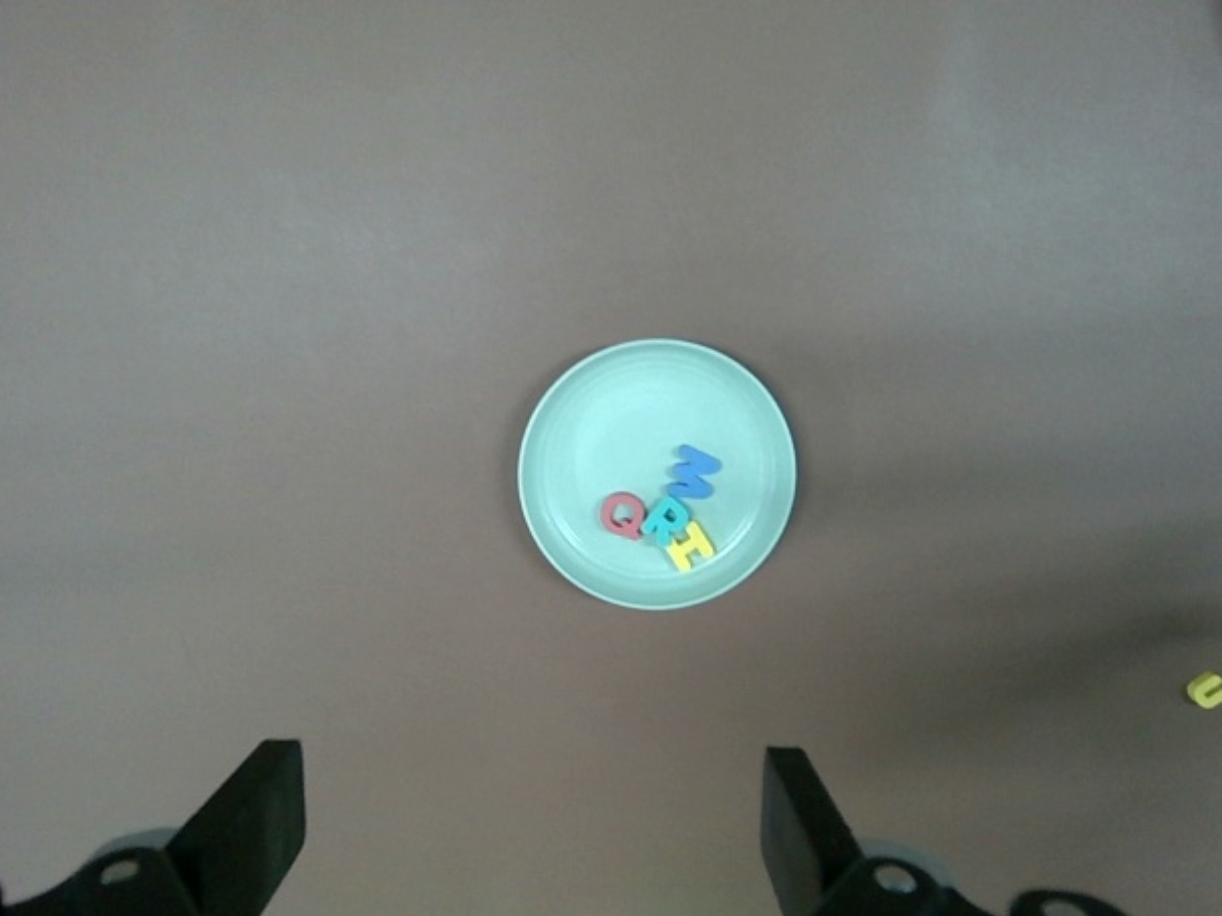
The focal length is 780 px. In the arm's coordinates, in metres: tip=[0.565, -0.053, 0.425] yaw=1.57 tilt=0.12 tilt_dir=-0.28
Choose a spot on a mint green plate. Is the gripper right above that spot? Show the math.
Mint green plate: pixel (606, 431)
Spot straight below the gripper: (589, 460)
Gap right in the picture ~ 0.013 m
Gap up in the picture ~ 0.022 m
Picture right, in the arm's axes = (cos(yaw), sin(yaw)) = (cos(1.57), sin(1.57)) = (0.001, 1.000)
Picture up, in the arm's axes = (-sin(yaw), cos(yaw)) = (-1.000, 0.001)
Move = gap right * picture right + gap up * picture up = 0.013 * (0.001, 1.000) + 0.022 * (-1.000, 0.001) = (-0.022, 0.013) m
New position = tip + move = (0.565, -0.053) + (-0.022, 0.013) = (0.543, -0.040) m
Length of the move = sqrt((-0.022)**2 + 0.013**2) = 0.026 m
Lined up (within 0.02 m)? 0.026 >= 0.02, so no
